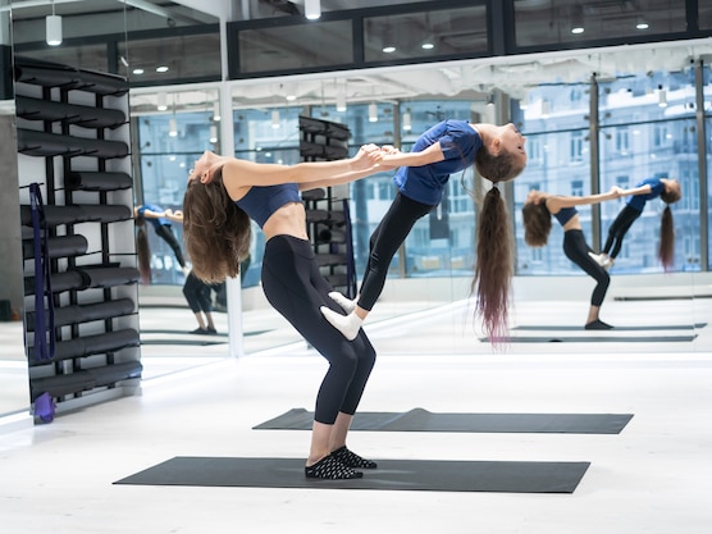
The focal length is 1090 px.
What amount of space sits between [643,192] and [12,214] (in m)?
4.74

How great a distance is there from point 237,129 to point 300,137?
0.55 meters

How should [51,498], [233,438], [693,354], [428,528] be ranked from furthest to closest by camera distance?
[693,354]
[233,438]
[51,498]
[428,528]

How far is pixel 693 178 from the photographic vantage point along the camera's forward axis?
838 centimetres

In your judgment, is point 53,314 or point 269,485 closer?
point 269,485

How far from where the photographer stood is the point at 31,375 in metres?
6.58

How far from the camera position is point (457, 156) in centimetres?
480

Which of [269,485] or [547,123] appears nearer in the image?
[269,485]

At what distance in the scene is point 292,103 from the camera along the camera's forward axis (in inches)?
361

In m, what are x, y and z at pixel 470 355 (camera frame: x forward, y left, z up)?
(8.93, -0.94, -0.72)

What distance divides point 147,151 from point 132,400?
184 centimetres

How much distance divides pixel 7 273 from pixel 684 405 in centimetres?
399

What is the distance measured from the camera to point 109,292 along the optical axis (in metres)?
7.39

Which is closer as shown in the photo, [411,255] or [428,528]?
[428,528]

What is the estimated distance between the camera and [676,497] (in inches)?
167

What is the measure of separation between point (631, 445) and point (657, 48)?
4.08 m

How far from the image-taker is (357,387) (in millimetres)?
4824

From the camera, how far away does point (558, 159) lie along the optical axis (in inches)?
341

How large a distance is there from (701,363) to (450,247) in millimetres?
2220

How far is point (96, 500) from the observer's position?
458 centimetres

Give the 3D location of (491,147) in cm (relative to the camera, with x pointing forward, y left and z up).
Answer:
(485, -60, 53)

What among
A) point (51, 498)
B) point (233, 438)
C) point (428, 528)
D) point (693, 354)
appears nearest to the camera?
point (428, 528)

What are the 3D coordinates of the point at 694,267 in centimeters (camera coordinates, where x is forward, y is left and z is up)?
(840, -260, 0)
